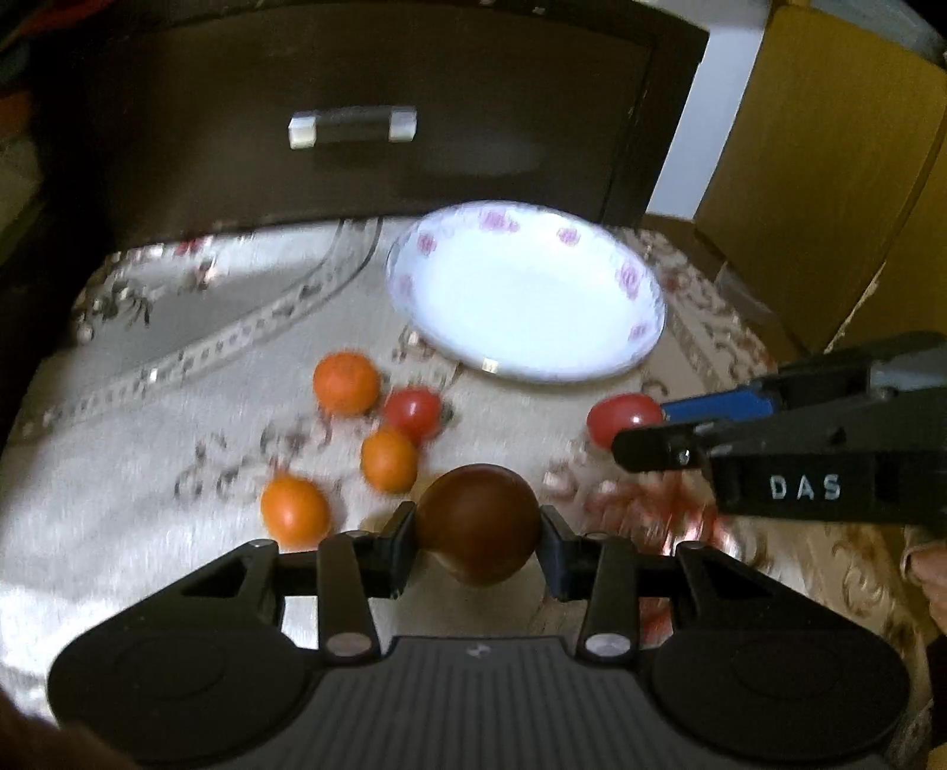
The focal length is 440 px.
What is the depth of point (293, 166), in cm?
27.9
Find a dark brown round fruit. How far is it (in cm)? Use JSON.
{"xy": [478, 522], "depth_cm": 12.6}
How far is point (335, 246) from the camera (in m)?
0.311
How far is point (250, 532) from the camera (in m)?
0.178
